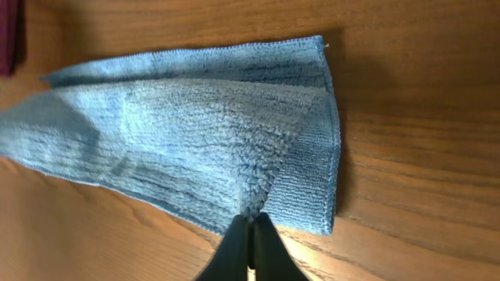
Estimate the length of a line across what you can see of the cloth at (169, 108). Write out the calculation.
Physical span ≈ 12.9 cm
Edge pixels: (169, 51), (169, 212)
Span in pixels = 212 - 51 = 161 px
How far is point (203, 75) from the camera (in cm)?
18.9
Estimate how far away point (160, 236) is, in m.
0.220
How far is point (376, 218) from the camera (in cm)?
13.9
